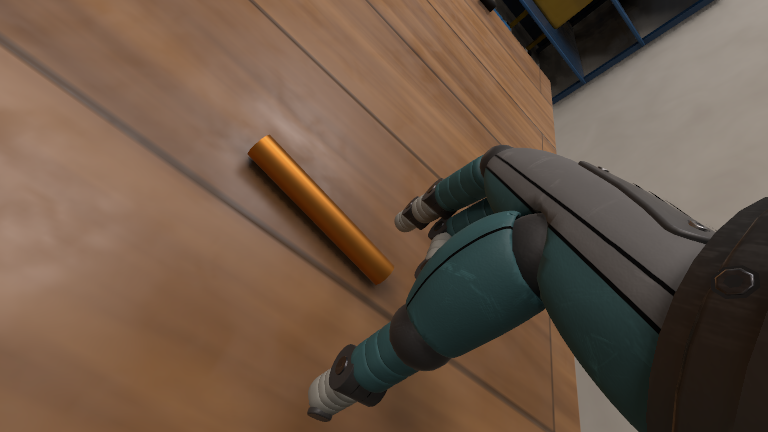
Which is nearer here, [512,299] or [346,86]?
[512,299]

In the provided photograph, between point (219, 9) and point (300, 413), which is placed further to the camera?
point (219, 9)

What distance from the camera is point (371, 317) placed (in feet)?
0.648

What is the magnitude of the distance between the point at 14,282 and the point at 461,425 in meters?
0.215

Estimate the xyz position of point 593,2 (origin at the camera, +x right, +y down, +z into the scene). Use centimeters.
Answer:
(253.3, -258.1, 425.3)

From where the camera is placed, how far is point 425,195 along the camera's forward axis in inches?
6.12

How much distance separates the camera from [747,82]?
2048 mm

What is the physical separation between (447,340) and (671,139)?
2817mm

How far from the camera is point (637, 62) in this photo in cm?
298.3

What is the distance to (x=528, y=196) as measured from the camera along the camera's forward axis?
0.083 metres

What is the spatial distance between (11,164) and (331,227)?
12.5 cm

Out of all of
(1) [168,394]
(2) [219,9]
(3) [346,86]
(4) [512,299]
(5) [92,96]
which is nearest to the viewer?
(4) [512,299]

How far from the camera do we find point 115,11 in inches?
6.88

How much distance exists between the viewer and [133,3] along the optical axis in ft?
0.601

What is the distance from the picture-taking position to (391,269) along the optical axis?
20.0 cm

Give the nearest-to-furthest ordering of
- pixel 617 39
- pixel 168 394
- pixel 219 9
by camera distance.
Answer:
pixel 168 394 < pixel 219 9 < pixel 617 39

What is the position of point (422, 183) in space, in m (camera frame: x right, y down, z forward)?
(0.031, -0.026, 0.283)

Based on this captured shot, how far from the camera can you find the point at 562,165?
86 mm

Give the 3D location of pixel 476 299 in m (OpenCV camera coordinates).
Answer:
(0.020, 0.018, 0.077)

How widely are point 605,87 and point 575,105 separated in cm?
26.7

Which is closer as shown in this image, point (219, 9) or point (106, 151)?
point (106, 151)

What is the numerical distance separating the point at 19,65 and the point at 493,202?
7.41 inches

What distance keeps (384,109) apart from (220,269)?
0.190 m
